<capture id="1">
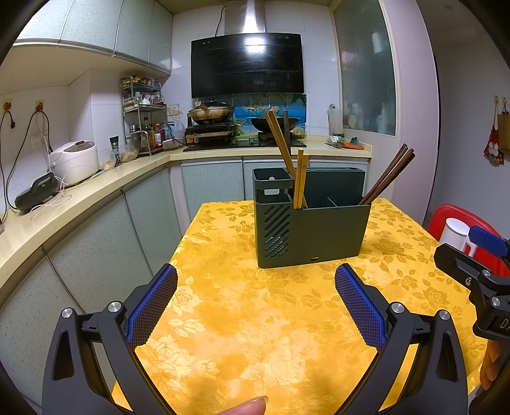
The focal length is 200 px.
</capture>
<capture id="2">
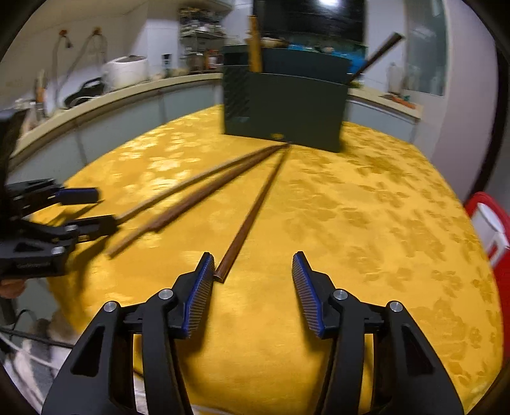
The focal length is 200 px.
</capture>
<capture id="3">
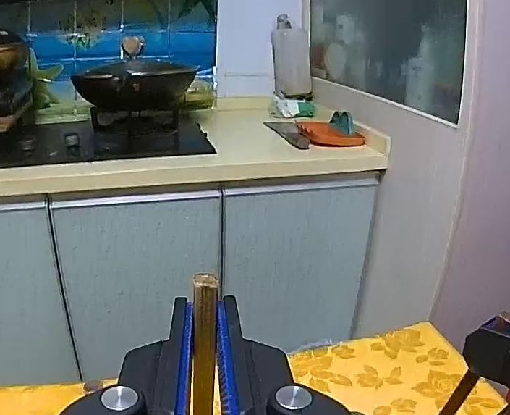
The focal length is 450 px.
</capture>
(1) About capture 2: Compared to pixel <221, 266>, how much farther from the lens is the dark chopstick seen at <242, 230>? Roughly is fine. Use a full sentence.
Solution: The distance from the camera to the dark chopstick seen at <242, 230> exceeds that to pixel <221, 266> by 0.03 m.
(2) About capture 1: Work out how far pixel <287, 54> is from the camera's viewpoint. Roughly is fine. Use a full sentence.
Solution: The camera depth at pixel <287, 54> is 1.09 m.
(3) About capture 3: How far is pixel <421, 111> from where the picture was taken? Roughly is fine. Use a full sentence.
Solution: The z-distance from the camera to pixel <421, 111> is 0.88 m.
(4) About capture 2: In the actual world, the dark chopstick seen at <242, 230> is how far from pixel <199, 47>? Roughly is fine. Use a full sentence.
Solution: The dark chopstick seen at <242, 230> and pixel <199, 47> are 1.56 m apart.
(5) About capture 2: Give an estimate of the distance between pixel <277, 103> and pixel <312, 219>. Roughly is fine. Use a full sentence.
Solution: The distance of pixel <277, 103> from pixel <312, 219> is about 0.20 m.
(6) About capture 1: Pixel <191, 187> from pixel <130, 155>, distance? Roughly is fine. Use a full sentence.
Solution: As the crow flies, pixel <191, 187> to pixel <130, 155> is 0.47 m.
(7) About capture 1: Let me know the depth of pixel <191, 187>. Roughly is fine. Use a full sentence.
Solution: The camera's distance to pixel <191, 187> comes out to 1.13 m.
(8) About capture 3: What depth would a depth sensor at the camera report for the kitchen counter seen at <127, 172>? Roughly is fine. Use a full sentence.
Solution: By my estimate, the kitchen counter seen at <127, 172> is 0.86 m from the camera.
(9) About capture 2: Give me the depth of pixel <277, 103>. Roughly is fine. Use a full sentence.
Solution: Pixel <277, 103> is at a depth of 0.27 m.
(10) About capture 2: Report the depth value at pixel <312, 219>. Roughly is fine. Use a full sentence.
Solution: Along the camera's viewing axis, pixel <312, 219> is 0.17 m out.
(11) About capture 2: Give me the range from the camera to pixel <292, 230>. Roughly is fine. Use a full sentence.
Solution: Pixel <292, 230> has a depth from the camera of 0.16 m.
